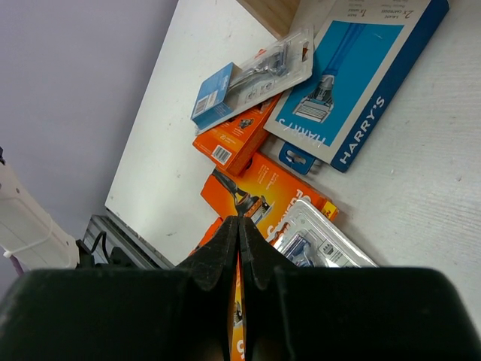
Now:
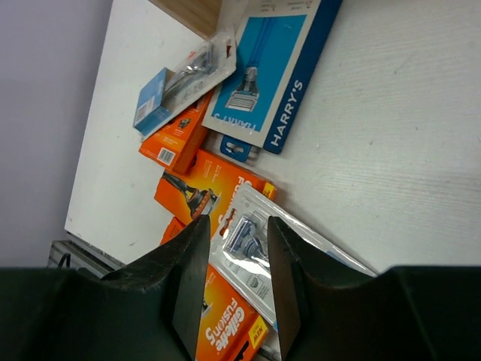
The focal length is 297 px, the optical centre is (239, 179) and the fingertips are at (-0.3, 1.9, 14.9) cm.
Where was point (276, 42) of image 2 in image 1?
[362, 51]
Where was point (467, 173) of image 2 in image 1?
out of view
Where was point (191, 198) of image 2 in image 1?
[240, 201]
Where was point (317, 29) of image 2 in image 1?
[413, 43]
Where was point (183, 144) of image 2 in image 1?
[241, 145]
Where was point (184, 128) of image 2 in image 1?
[244, 128]
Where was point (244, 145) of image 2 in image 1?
[307, 157]
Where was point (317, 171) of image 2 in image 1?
[387, 198]
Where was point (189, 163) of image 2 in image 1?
[244, 165]
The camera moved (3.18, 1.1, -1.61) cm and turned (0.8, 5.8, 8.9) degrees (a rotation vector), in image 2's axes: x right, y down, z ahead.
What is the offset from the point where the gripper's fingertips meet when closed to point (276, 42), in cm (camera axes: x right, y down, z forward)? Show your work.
Same point in image 1: (362, 51)
Lens distortion: small
Corrected for the turn = (362, 51) rotated by (-0.8, -5.8, -8.9) degrees = (308, 45)
Shift in x = 308 - 276 = 32 px
Pixels from centre = 308 - 239 = 69 px
Depth = (focal length * move right - pixels from centre * move ahead) / shift = (297 * 3.18 - 69 * (-1.61)) / 32 = (944.46 - (-111.09)) / 32 = 1055.55 / 32 = 33.0 cm
Right of the camera ≈ 4.3 cm
Down from the camera ≈ -15.4 cm
From the fingertips = (right, down, depth) - fingertips = (4.3, -15.4, 33.0) - (-0.3, 1.9, 14.9) = (4.6, -17.3, 18.1) cm
Would closing now pinch that exact spot? no
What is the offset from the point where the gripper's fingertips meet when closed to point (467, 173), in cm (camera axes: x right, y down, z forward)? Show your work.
Same point in image 1: out of view, so can't triangulate
Estimated depth ≈ 22.5 cm
Right of the camera ≈ 17.5 cm
Down from the camera ≈ -0.5 cm
From the fingertips = (right, down, depth) - fingertips = (17.5, -0.5, 22.5) - (-0.3, 1.9, 14.9) = (17.8, -2.4, 7.6) cm
Would closing now pinch that exact spot? no
